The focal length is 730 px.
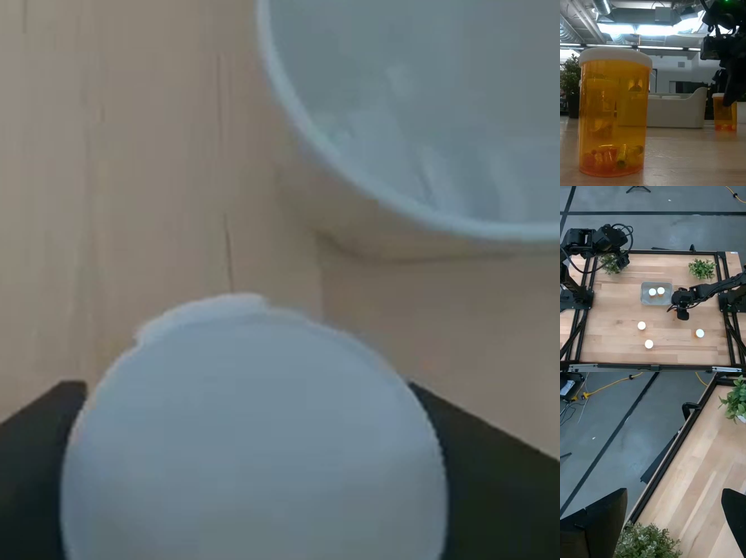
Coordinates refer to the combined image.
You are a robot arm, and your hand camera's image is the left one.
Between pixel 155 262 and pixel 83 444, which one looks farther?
pixel 155 262

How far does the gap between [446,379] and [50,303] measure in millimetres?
82

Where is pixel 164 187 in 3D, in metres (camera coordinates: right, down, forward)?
(-0.025, -0.019, 0.151)

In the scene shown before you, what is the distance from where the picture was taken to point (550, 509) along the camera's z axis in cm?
7.3

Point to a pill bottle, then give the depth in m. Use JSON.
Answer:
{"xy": [254, 496], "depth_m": 0.077}

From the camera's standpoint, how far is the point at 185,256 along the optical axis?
149 millimetres

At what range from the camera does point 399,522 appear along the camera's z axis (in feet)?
0.26

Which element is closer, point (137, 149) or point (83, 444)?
point (83, 444)

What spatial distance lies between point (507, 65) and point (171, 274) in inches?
3.11

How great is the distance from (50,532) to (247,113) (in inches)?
3.84

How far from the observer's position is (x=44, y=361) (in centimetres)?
14.4

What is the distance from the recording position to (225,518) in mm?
76

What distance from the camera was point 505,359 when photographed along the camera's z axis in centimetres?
15.1

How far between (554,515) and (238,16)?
119 millimetres

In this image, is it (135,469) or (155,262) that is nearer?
(135,469)

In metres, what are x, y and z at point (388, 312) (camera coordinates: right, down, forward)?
(0.021, 0.007, 0.150)

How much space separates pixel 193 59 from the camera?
0.15m

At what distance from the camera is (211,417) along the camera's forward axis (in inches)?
3.06
